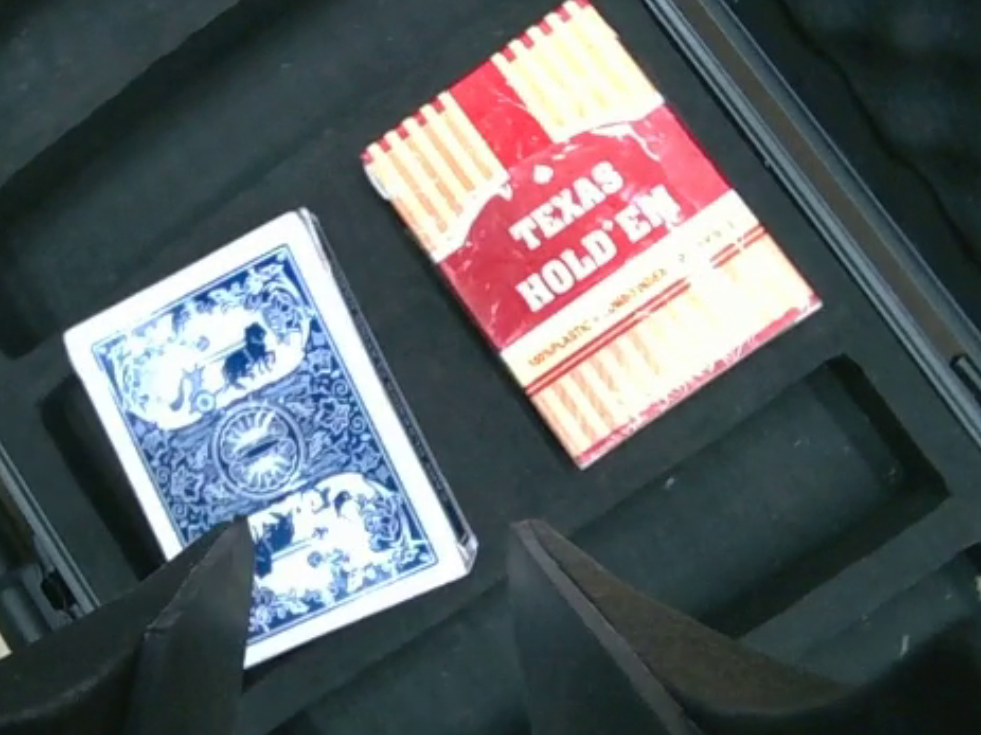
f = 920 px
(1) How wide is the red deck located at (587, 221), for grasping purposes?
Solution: 6.5 centimetres
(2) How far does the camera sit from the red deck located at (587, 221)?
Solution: 21.3 centimetres
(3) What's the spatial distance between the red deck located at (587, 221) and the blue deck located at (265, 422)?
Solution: 8.8 centimetres
